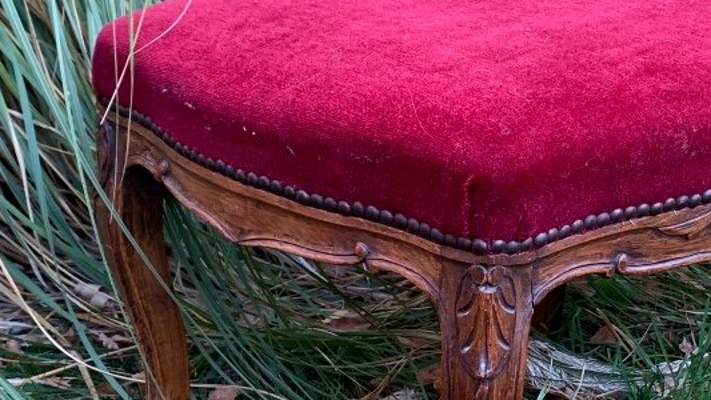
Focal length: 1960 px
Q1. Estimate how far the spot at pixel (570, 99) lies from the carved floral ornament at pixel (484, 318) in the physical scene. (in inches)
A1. The distance is about 7.9 in.

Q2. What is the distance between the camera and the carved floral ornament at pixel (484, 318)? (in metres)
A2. 1.677 m from the camera.

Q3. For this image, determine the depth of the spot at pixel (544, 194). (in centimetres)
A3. Somewhere near 164.3 cm.

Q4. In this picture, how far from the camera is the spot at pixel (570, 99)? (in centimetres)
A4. The depth is 167.4 cm.

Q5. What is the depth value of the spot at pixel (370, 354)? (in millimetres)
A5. Somewhere near 2485 mm.

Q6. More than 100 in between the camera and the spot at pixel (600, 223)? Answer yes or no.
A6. no

